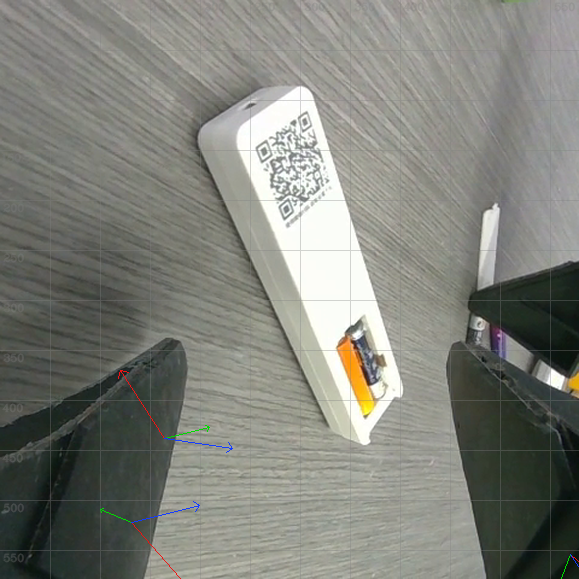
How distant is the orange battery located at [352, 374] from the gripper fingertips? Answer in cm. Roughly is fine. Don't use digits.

seven centimetres

